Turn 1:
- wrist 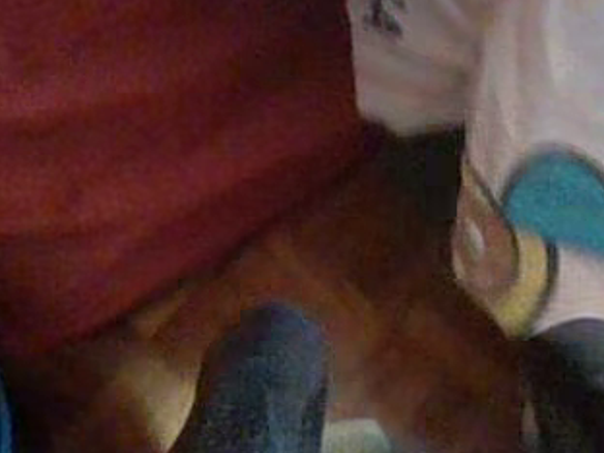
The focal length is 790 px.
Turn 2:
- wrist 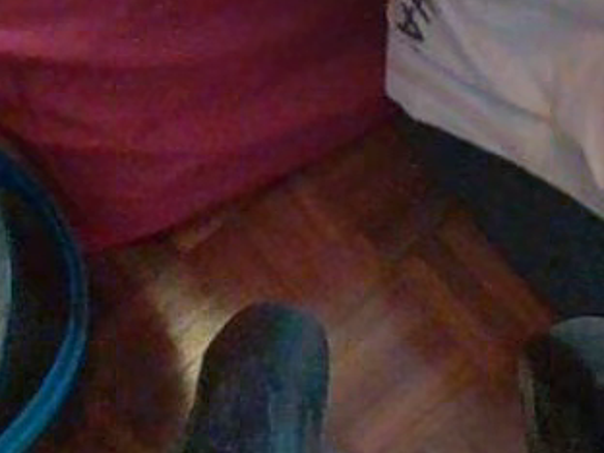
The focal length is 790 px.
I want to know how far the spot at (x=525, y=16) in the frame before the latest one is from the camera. 0.24 m
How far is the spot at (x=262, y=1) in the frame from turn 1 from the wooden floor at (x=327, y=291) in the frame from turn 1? 0.21 m
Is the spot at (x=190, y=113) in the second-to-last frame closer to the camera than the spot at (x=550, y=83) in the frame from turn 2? No
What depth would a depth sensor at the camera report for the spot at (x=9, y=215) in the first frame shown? 0.40 m
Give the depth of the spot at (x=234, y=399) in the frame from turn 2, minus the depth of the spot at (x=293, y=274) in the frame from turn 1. -0.48 m
